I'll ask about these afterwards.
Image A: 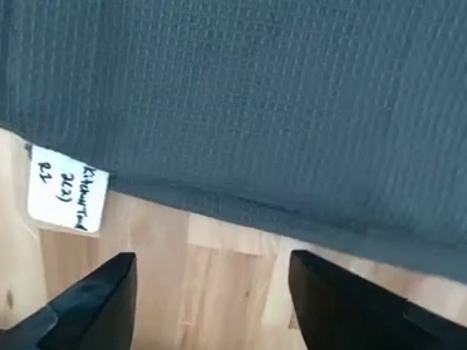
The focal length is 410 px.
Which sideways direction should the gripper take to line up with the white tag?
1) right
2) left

2) left

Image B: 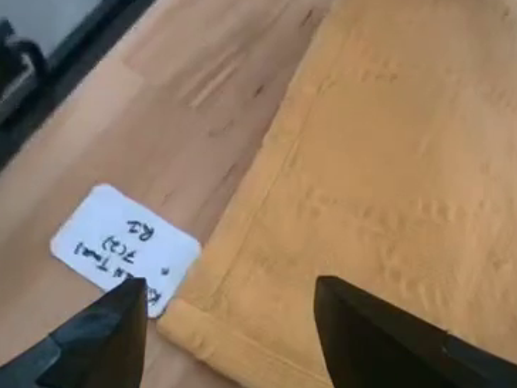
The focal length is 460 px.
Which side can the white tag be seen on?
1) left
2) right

1) left

